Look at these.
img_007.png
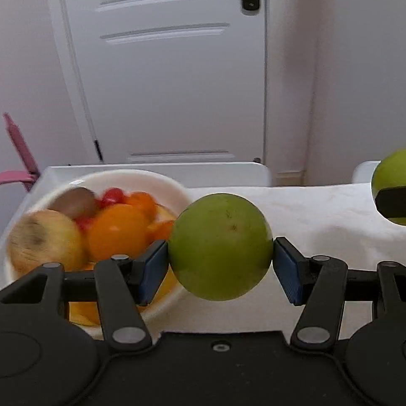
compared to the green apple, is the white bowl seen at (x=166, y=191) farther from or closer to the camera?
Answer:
farther
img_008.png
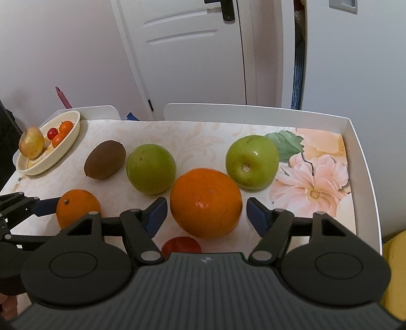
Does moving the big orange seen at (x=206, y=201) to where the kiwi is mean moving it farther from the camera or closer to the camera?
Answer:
farther
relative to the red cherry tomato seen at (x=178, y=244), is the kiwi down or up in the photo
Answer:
up
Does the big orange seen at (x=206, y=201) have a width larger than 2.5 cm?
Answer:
yes
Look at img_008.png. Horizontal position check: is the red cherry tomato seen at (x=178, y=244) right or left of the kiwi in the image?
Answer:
right
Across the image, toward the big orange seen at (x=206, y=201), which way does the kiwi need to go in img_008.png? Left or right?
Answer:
right
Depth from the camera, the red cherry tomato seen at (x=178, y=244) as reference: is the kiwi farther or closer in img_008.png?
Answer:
farther
